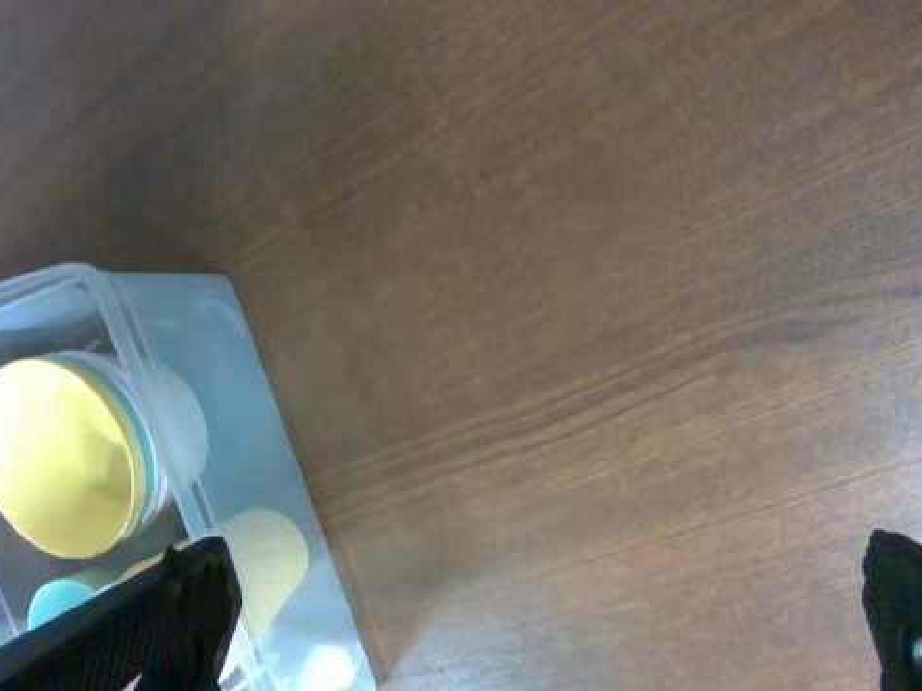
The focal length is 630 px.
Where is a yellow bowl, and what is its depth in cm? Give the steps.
Location: (56, 453)
Opposite edges: (12, 363), (104, 547)
Size in pixels = √((104 − 12)² + (547 − 363)²) = 206 px
Real size ≈ 11.6 cm
Depth = focal length × real size ÷ size in pixels = 630 × 11.6 ÷ 206 = 35.5 cm
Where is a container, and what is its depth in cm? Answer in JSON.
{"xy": [150, 325], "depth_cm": 30.9}
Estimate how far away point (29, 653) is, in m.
0.06
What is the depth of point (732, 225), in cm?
29.9
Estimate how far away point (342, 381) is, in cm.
37.5
